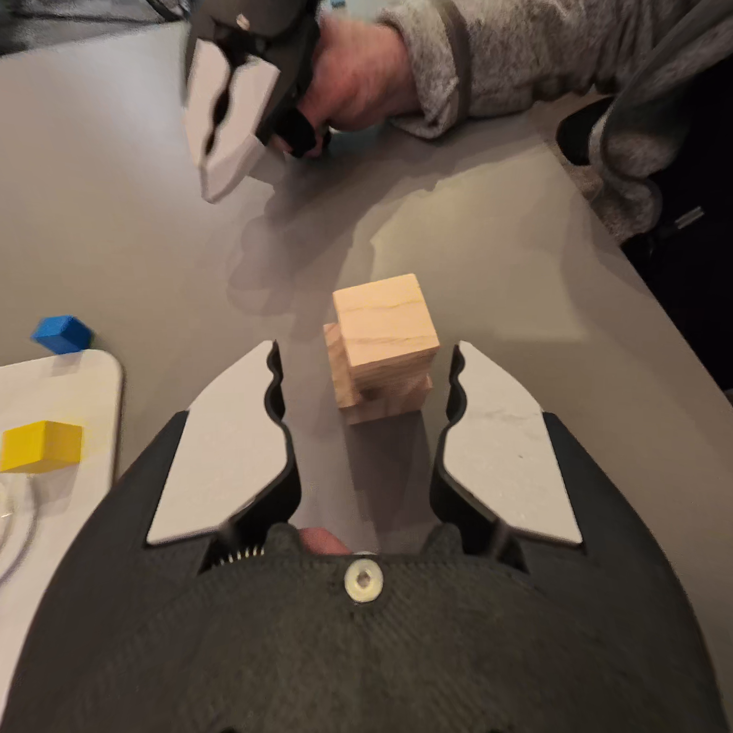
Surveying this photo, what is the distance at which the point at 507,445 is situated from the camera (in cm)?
7.7

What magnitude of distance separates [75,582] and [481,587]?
0.222 feet

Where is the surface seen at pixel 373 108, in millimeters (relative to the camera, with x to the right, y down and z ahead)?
(6, -222, 265)

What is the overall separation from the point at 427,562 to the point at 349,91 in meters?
0.30

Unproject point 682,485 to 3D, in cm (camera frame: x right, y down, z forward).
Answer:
(18.9, 7.1, 18.4)

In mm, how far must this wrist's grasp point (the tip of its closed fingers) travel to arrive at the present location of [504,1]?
324

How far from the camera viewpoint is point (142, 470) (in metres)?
0.07

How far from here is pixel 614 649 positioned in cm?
4.5

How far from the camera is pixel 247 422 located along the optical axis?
83mm

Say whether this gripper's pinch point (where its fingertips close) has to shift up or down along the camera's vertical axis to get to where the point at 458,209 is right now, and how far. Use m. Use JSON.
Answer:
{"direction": "up", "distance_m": 0.129}

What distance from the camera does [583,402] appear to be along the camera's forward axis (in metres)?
0.20

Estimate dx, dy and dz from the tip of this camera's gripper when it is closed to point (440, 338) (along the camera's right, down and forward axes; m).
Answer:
(0.054, -0.010, 0.084)

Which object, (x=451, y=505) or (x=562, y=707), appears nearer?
(x=562, y=707)

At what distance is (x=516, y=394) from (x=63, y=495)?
27.0 centimetres

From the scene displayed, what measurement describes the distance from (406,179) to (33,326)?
339mm

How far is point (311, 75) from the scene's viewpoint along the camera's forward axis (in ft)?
0.66

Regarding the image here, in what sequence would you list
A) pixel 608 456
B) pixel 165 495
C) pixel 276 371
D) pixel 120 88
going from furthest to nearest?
1. pixel 120 88
2. pixel 608 456
3. pixel 276 371
4. pixel 165 495

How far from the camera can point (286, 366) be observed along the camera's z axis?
0.738ft

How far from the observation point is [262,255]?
263mm

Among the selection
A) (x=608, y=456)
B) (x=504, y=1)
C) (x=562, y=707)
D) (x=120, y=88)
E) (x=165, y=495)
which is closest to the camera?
(x=562, y=707)

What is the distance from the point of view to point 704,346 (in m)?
0.23

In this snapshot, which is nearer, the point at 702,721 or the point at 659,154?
the point at 702,721

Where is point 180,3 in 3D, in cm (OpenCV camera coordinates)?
(-110.4, -215.7, 182.8)

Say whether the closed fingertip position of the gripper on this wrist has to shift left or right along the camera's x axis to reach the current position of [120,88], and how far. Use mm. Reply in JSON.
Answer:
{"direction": "left", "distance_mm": 289}

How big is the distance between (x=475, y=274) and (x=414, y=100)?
0.580 ft

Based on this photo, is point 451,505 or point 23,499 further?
point 23,499

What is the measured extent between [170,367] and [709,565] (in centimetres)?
35.7
